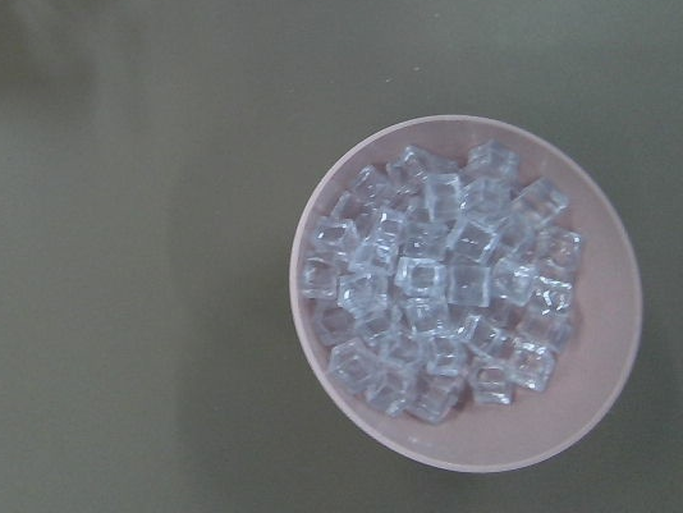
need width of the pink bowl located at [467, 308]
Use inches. About 7.9 in, judging by the image.
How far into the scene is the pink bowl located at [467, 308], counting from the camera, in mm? The camera is 370 mm from the pink bowl located at [467, 308].
